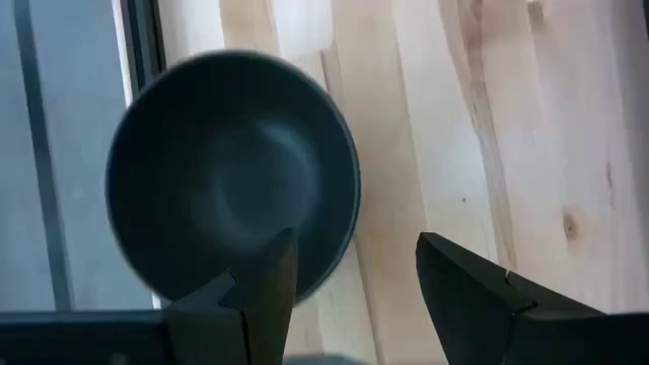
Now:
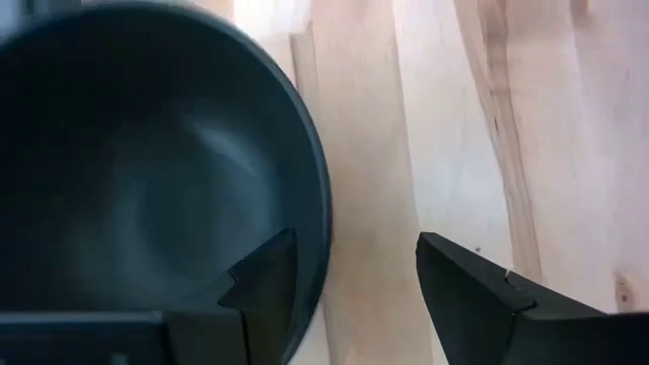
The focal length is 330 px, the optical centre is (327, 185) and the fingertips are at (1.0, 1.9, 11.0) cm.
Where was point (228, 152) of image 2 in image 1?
[286, 144]
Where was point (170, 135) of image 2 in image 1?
[246, 132]
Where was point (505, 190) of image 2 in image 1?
[483, 156]
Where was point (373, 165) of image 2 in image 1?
[386, 144]
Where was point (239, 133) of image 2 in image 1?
[294, 131]
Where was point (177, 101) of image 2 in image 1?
[250, 111]
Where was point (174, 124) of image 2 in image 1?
[248, 126]
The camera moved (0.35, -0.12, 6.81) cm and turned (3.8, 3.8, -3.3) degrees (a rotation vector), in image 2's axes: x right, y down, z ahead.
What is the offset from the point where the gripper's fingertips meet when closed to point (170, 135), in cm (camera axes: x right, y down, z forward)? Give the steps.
In image 1: (246, 132)
Lens distortion: small
Without the rotation = (246, 132) rotated by (-3.8, -3.8, 3.3) degrees = (226, 148)
Parallax in x = 226 − 170 = 56 px
Pixels from centre = 226 − 327 = -101 px
Depth = (focal length × move right − pixels from centre × move ahead) ÷ parallax = (330 × 0.35 − (-101) × 6.81) ÷ 56 = (115.5 − (-687.81)) ÷ 56 = 803.31 ÷ 56 = 14.3 cm
Right of the camera = (x − centre x) × depth ÷ focal length = (170 − 327) × 14.3 ÷ 330 = -6.8 cm
Down from the camera = (y − centre y) × depth ÷ focal length = (135 − 185) × 14.3 ÷ 330 = -2.2 cm
From the fingertips = (right, down, depth) − fingertips = (-6.8, -2.2, 14.3) − (1.0, 1.9, 11.0) = (-7.8, -4.1, 3.3) cm
Is that point where the fingertips would close? no
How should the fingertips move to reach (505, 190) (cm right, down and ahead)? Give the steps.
In image 1: (483, 156)
Lens distortion: small
Without the rotation = (483, 156) rotated by (-3.8, -3.8, 3.3) degrees = (457, 187)
Parallax in x = 457 − 505 = -48 px
Pixels from centre = 457 − 327 = 130 px
Depth = (focal length × move right − pixels from centre × move ahead) ÷ parallax = (330 × 0.35 − 130 × 6.81) ÷ (-48) = (115.5 − 885.3) ÷ (-48) = -769.8 ÷ (-48) = 16.0 cm
Right of the camera = (x − centre x) × depth ÷ focal length = (505 − 327) × 16.0 ÷ 330 = 8.6 cm
Down from the camera = (y − centre y) × depth ÷ focal length = (190 − 185) × 16.0 ÷ 330 = 0.2 cm
From the fingertips = (right, down, depth) − fingertips = (8.6, 0.2, 16.0) − (1.0, 1.9, 11.0) = (7.6, -1.7, 5.0) cm
Is that point where the fingertips would close? no
